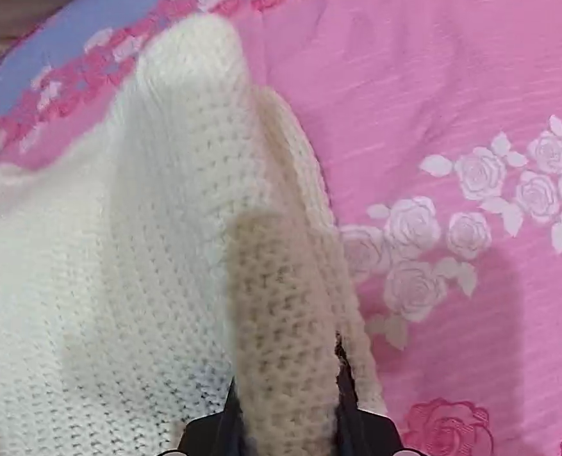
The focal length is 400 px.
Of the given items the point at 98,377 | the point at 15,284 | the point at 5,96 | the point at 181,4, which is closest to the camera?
the point at 98,377

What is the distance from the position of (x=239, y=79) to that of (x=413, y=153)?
0.293ft

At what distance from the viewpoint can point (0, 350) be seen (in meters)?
0.139

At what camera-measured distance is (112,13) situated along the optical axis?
0.376 m

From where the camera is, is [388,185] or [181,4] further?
[181,4]

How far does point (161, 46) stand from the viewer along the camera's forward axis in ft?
0.495

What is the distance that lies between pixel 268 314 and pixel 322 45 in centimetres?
19.0

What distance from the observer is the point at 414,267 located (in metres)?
0.158

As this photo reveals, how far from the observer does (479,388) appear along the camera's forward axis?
130 millimetres

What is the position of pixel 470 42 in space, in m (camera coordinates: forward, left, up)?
(0.195, -0.106, 0.112)

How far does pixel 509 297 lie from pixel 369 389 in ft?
0.222

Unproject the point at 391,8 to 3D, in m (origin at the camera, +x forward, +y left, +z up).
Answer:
(0.226, -0.069, 0.147)

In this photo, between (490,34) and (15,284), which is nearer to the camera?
(15,284)

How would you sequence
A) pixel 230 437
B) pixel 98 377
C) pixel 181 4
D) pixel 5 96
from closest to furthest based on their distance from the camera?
pixel 230 437 → pixel 98 377 → pixel 181 4 → pixel 5 96

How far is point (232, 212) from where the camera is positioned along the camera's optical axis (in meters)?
0.111

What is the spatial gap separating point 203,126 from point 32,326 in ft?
0.350

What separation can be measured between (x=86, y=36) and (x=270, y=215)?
15.89 inches

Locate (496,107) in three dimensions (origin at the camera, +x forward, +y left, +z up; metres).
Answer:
(0.172, -0.105, 0.064)

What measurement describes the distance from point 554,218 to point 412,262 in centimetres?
6.9

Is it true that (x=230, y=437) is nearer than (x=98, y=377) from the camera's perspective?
Yes

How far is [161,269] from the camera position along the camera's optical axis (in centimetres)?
12.8

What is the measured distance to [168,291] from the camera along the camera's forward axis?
0.411 ft

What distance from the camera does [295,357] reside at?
0.098 m
